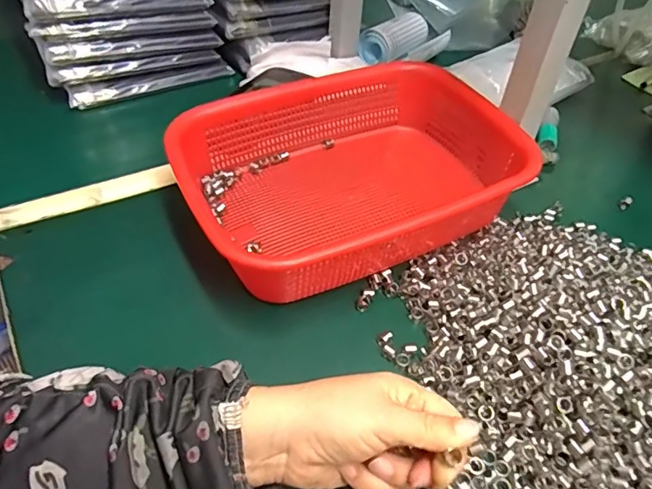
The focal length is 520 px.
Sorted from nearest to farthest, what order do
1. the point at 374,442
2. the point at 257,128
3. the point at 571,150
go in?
the point at 374,442 < the point at 257,128 < the point at 571,150

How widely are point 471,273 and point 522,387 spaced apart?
0.333 feet

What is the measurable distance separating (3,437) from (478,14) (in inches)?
33.21

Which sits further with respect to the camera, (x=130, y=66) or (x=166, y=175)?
(x=130, y=66)

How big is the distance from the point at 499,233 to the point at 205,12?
42.3 centimetres

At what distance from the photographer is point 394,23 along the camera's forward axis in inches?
28.07

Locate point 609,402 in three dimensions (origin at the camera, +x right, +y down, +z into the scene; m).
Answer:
(0.180, 0.100, 0.323)

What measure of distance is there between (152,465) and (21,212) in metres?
0.301

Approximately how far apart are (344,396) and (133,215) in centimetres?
29.2

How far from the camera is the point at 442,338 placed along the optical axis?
0.384 metres

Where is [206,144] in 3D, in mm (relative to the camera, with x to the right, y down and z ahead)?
(-109, -92, 479)

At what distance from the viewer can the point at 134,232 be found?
1.496 feet

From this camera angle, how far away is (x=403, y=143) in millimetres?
551

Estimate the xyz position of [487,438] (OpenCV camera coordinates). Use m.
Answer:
(0.104, 0.125, 0.330)

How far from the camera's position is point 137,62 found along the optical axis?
0.610 meters

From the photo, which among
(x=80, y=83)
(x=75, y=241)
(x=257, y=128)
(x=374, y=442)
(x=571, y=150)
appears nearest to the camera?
(x=374, y=442)

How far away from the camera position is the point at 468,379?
35.2 cm

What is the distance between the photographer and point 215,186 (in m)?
0.488

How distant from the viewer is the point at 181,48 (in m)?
0.625

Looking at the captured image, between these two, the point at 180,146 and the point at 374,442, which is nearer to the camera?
the point at 374,442

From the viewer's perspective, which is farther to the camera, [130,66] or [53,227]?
[130,66]

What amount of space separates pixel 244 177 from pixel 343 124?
123 millimetres

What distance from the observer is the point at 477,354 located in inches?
14.28
